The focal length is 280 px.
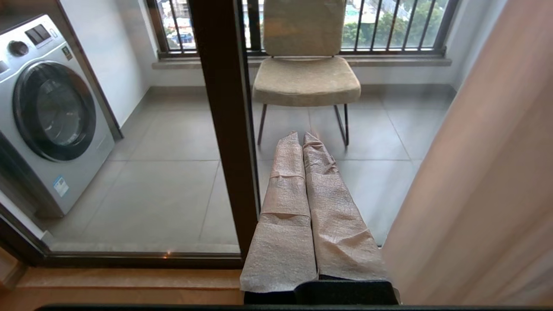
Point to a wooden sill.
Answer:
(129, 280)

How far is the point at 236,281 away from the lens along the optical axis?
3.756 feet
